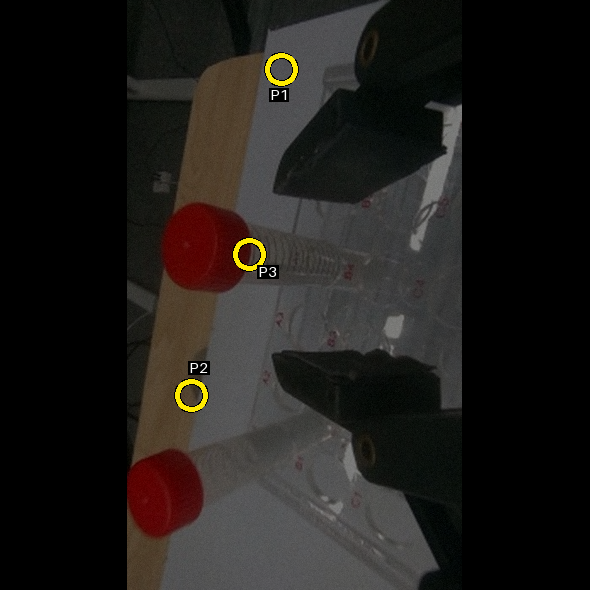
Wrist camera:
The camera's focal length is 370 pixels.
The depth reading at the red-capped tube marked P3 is 90 millimeters.
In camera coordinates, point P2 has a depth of 310 millimeters.
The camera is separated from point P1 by 237 millimeters.
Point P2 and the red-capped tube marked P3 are 253 millimeters apart.
